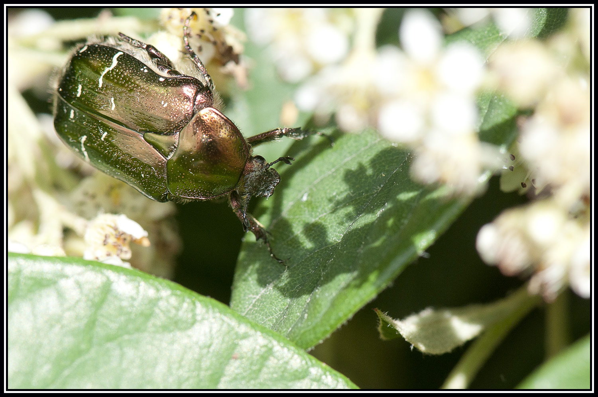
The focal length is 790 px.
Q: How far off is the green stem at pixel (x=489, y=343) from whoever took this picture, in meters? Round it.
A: About 0.06 meters
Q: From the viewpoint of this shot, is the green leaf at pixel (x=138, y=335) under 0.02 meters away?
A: No
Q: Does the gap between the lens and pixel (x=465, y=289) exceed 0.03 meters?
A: Yes
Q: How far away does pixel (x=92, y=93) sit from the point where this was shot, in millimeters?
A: About 64 millimeters
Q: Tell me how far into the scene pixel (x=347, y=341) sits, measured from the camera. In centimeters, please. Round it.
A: About 7 centimeters
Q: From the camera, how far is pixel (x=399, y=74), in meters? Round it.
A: About 0.06 meters
